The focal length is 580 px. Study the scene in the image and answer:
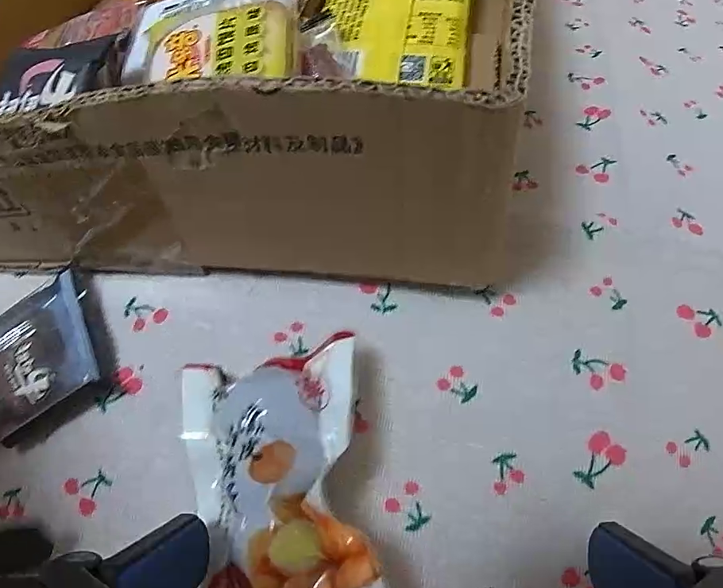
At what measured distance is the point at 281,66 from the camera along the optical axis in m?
0.188

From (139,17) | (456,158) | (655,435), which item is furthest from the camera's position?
(139,17)

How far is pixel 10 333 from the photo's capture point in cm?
17.4

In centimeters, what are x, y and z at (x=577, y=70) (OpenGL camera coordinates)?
(10.0, 11.1, -25.8)

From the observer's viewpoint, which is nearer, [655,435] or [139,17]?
[655,435]

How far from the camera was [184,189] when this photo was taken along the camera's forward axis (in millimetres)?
163

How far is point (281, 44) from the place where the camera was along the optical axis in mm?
191

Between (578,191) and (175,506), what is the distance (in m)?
0.179

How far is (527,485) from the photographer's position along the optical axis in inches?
6.10

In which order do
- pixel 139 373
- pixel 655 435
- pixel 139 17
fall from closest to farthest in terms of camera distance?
1. pixel 655 435
2. pixel 139 373
3. pixel 139 17

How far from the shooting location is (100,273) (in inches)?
8.24

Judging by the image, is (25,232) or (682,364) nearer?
(682,364)

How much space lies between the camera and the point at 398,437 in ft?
0.544

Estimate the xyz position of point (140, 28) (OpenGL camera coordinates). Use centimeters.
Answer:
(-10.4, 12.8, -24.7)

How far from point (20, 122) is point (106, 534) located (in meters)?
0.123

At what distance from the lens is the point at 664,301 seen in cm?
18.4

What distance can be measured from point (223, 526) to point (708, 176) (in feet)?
0.746

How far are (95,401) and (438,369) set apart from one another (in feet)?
0.368

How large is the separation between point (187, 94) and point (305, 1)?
0.477ft

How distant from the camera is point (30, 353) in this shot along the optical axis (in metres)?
0.169

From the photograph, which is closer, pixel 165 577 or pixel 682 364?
pixel 165 577

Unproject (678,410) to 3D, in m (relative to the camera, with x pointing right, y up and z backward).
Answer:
(0.098, -0.034, -0.163)

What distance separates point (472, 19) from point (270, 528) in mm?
234
